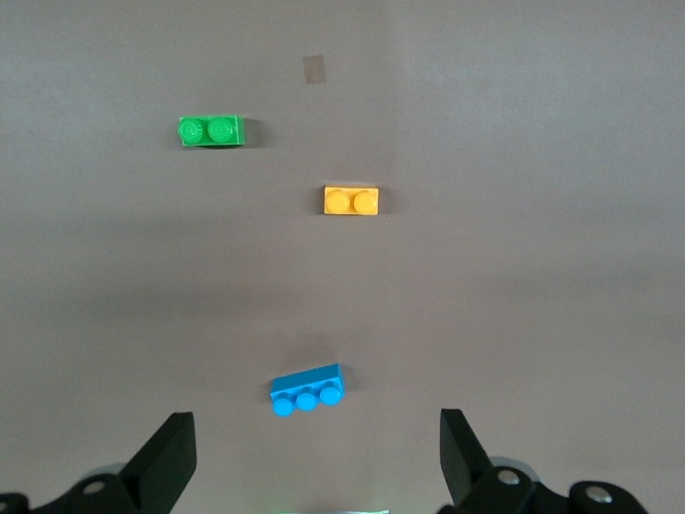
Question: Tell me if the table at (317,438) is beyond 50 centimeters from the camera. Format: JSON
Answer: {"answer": true}

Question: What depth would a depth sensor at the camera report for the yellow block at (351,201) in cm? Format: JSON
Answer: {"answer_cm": 50.1}

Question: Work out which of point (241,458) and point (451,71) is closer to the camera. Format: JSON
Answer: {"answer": "point (451,71)"}

